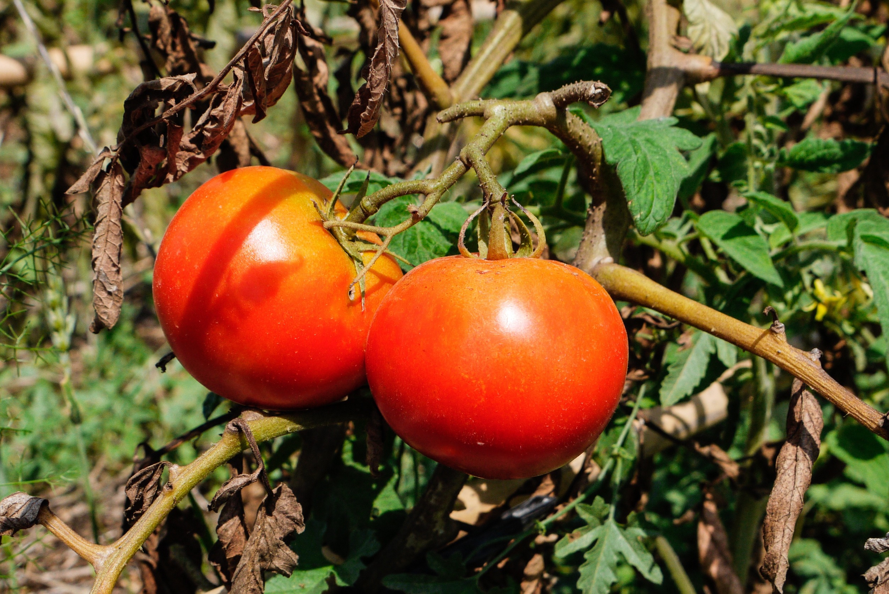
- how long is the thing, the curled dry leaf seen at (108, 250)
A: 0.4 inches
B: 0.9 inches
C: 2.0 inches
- C
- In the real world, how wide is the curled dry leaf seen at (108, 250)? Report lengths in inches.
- 0.3 inches
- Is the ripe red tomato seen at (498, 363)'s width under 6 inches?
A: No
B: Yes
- B
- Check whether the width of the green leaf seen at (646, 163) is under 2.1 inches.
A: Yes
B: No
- A
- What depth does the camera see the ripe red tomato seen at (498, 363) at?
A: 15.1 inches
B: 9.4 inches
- B
